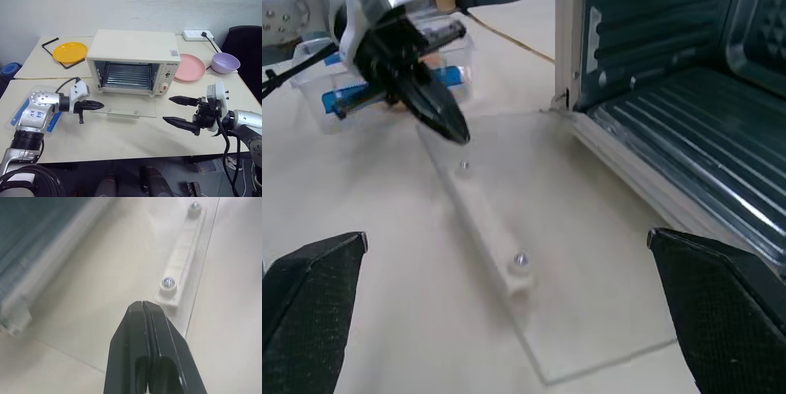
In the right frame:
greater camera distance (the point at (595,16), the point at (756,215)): the point at (595,16)
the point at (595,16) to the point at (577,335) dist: 250 millimetres
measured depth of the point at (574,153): 393 millimetres
